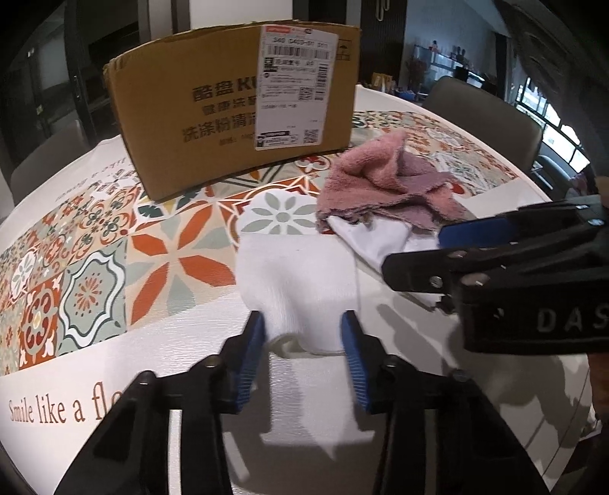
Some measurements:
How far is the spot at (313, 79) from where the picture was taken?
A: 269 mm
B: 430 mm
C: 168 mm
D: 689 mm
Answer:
C
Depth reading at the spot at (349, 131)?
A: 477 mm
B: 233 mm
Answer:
B
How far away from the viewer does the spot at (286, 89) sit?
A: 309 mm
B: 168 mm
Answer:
B
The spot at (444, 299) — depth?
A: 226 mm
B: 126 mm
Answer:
B
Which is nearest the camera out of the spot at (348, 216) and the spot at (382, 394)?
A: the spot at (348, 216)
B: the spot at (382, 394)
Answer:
B
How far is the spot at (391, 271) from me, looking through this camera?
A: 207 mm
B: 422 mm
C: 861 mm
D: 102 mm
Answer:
D
